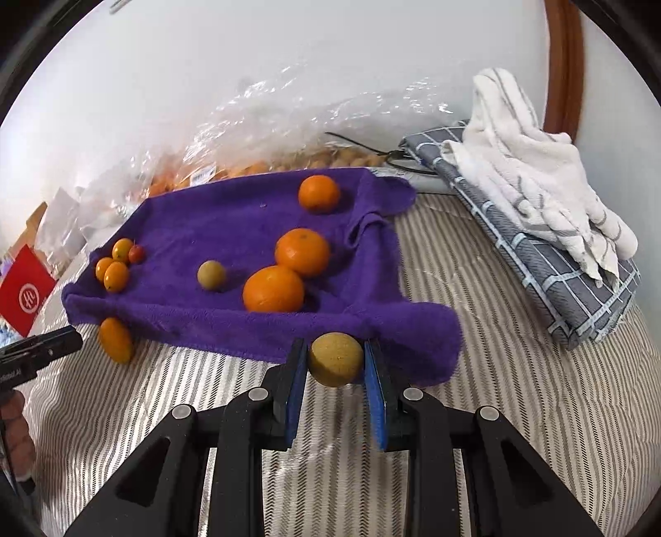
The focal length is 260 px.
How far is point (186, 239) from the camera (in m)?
0.256
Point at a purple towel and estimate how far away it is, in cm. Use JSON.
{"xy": [232, 222], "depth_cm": 26.7}
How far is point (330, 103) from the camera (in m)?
0.292
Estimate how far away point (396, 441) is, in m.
0.066
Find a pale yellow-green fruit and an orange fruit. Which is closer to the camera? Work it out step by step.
Pale yellow-green fruit: pixel (336, 357), depth ≈ 10.7 cm
Orange fruit: pixel (274, 288), depth ≈ 15.4 cm
Comparison: 10.7 < 15.4
Answer: pale yellow-green fruit
